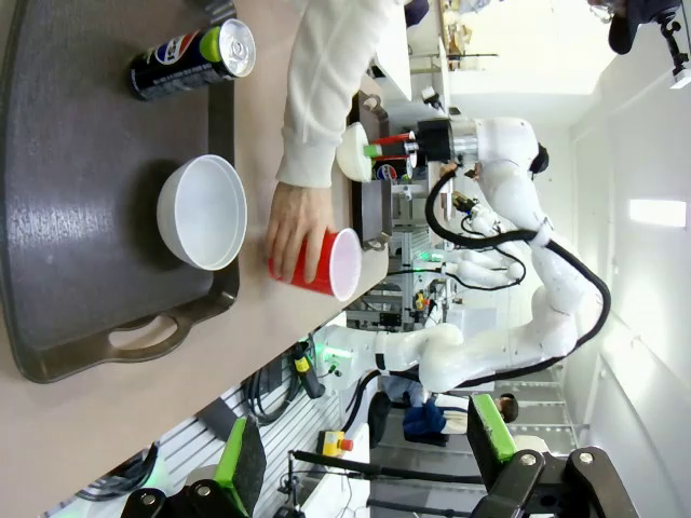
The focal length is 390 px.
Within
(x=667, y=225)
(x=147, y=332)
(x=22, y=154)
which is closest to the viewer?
(x=22, y=154)

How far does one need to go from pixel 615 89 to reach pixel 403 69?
124.61 inches

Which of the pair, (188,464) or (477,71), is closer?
(188,464)

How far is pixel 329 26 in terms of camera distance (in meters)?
0.406

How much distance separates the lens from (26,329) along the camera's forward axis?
0.232 meters

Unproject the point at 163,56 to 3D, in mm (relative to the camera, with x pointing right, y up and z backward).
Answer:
(-148, 180, -278)

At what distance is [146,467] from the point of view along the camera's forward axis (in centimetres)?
45.6

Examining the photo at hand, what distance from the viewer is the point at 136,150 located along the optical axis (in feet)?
1.083

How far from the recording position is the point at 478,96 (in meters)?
4.085

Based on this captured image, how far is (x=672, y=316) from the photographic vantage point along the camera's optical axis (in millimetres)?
2306

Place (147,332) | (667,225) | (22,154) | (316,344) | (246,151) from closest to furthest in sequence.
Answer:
(22,154), (147,332), (246,151), (316,344), (667,225)

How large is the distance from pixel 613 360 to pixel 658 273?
1138mm

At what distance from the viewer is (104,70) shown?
0.275 metres

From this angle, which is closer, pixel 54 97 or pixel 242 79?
pixel 54 97

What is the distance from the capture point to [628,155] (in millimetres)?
3005

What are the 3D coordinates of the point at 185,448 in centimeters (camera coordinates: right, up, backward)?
(-26.6, -31.6, -60.0)

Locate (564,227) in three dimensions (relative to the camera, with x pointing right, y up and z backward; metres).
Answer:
(2.925, 0.521, -4.456)

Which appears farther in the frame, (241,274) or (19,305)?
(241,274)

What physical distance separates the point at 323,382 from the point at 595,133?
4.441 metres

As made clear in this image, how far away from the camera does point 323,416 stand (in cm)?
113.4

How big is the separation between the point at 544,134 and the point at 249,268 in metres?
5.058

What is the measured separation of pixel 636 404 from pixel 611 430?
0.561 m

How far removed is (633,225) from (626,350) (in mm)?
1212
